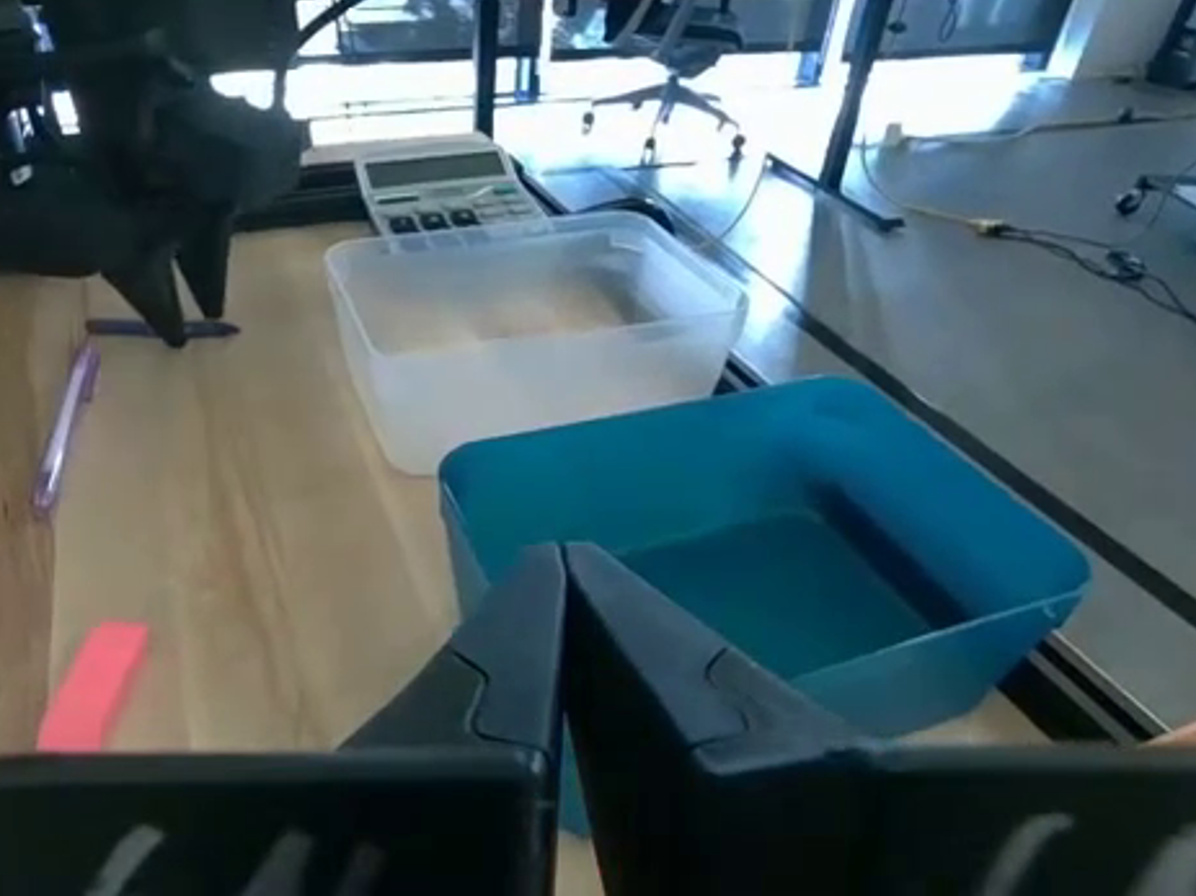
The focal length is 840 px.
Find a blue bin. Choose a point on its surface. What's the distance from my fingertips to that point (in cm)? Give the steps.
Where the fingertips would meet: pixel (569, 576), depth ≈ 10.9 cm
Blue bin: pixel (773, 497), depth ≈ 36.0 cm
Forward = object depth - fingertip depth = 36.0 - 10.9 = 25.1 cm
Right of the fingertips ≈ 11.2 cm
Down from the fingertips ≈ 0.9 cm
Distance = √(forward² + right² + down²) = √(25.1² + 11.2² + 0.9²) = 27.5 cm
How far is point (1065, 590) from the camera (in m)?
0.260
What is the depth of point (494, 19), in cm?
245.4
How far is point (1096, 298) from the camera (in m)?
2.471
